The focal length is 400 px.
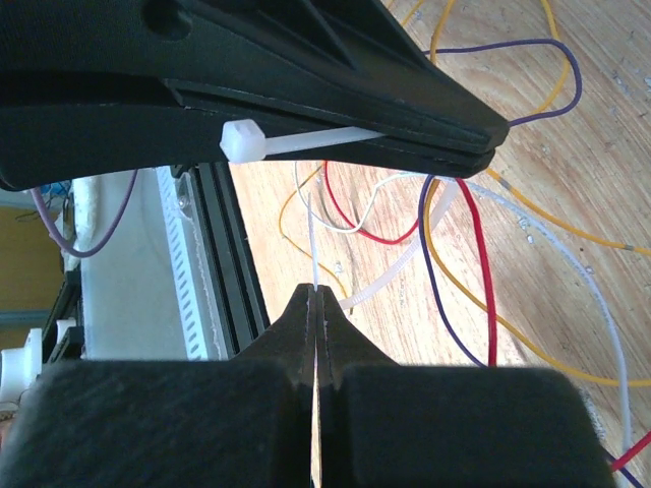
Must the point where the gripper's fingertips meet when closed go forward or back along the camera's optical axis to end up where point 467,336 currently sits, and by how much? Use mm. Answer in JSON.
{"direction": "forward", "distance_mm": 31}

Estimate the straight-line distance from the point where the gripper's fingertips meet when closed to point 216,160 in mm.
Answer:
65

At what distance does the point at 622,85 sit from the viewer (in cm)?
14.3

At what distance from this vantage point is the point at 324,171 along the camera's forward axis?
25.8cm

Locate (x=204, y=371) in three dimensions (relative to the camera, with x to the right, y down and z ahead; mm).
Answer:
(-10, 10, 33)

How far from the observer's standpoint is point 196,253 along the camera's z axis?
1.237 feet

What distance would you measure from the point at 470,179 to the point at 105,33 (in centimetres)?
15.3

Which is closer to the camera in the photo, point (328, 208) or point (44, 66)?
point (44, 66)

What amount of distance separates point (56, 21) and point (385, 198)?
0.170 metres

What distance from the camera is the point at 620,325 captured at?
13.8cm

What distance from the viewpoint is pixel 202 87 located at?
0.089 meters

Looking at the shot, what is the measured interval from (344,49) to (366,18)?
0.072 feet

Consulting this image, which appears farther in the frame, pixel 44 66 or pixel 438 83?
pixel 438 83

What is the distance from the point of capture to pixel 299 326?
0.100m

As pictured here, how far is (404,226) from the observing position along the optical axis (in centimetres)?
21.0

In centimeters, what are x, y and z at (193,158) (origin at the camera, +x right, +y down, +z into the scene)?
(-3.5, -2.3, 10.4)

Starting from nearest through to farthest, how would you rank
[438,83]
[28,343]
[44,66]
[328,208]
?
[44,66], [438,83], [328,208], [28,343]

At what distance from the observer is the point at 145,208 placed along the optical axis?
0.493 m

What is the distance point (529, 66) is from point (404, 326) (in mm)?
132

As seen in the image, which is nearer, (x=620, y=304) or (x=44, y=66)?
(x=44, y=66)

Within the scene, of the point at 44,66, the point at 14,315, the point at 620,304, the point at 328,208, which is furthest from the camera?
the point at 14,315

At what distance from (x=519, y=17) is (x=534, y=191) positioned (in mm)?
78

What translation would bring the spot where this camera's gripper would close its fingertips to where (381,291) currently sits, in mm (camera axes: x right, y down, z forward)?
(35, 6, 69)

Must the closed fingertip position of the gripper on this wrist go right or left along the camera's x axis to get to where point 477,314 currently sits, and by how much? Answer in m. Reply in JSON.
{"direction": "right", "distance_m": 0.072}

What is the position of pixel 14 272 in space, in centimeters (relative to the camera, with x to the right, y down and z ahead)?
(-232.3, 19.5, 292.7)

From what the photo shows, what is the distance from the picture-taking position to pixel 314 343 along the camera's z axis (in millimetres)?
90
